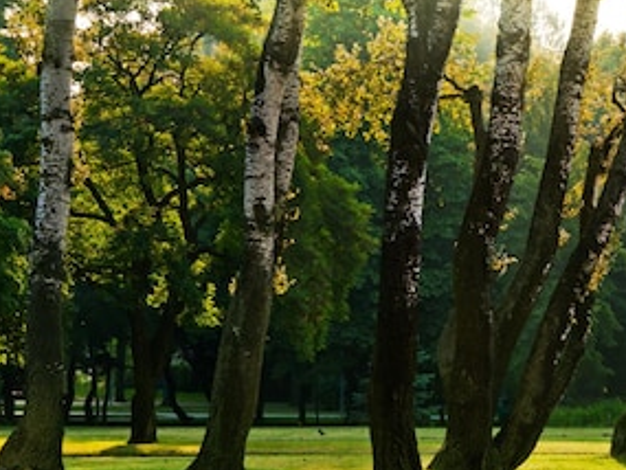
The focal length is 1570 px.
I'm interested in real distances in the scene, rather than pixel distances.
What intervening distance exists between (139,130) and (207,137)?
1808 mm

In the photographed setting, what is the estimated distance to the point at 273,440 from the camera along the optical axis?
143 feet

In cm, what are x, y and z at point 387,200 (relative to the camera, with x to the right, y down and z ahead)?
(87, -40, 1848)

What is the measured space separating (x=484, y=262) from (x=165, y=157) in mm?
21336

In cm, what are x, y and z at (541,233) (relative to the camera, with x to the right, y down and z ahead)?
(343, -1, 2382)

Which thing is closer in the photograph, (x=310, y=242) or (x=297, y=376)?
(x=310, y=242)

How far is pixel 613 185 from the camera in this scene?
2538 cm

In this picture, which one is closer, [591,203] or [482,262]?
[482,262]

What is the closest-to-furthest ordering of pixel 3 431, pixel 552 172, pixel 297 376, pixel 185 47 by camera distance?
pixel 552 172
pixel 185 47
pixel 3 431
pixel 297 376

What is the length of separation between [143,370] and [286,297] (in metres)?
4.85

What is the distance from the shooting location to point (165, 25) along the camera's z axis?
4022 centimetres

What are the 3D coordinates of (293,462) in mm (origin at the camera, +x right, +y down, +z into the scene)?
(-381, 4406, 30362)

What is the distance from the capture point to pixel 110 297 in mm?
44156

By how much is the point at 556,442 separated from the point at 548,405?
17313 millimetres

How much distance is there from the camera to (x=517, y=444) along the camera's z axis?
24.8 m

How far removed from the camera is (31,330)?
24.4 meters

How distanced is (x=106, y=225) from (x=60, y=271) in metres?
18.3

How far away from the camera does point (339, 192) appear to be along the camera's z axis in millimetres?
42946

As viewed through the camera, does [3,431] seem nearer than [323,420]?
Yes

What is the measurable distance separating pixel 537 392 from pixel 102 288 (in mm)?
20161

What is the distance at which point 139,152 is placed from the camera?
39789 mm

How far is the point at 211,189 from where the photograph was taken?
4282 cm

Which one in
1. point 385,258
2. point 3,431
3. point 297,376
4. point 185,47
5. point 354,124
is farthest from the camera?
point 297,376
